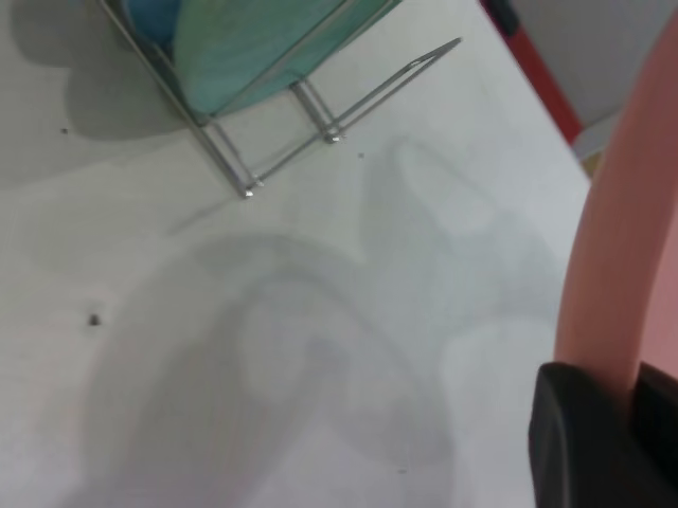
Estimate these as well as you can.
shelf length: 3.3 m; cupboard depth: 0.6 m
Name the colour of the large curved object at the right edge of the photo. Pink
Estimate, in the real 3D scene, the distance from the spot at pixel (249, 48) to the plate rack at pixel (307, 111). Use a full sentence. In the real scene, the spot at pixel (249, 48) and the plate rack at pixel (307, 111) are separated by 12.0 centimetres, point to point.
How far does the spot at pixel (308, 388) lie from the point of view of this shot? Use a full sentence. The spot at pixel (308, 388) has a depth from the camera of 28.8 centimetres.
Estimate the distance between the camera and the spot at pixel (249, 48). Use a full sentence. From the viewpoint of this photo, the spot at pixel (249, 48) is 24.1 centimetres away.
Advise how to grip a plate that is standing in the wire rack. Pinch its exposed rim gently, then lift straight up
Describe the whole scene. A metal wire rack holding green and blue plates stands on a pale surface marked with soft shadows. On the right, a dark gripper is close to a large pink curved object. A red strip runs along the edge of the surface near the top right.
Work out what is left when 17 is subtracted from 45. Subtracting 17 from 45 leaves 28.
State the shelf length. 3.3 m
